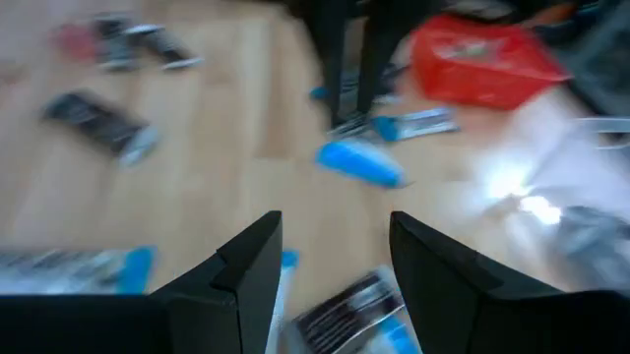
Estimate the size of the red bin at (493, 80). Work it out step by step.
True span ≈ 16.6 cm
Opposite edges: (412, 53), (568, 76)
Span in the image = √((568 - 412)² + (76 - 53)²) = 158 px
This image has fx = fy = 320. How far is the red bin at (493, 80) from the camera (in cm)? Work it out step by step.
Distance = focal length × true span / span in the image = 320 × 16.6 / 158 = 33.6 cm
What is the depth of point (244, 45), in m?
0.359
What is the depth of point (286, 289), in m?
0.197
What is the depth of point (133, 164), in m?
0.232
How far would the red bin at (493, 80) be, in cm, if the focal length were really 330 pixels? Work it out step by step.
Distance = focal length × true span / span in the image = 330 × 16.6 / 158 = 34.7 cm
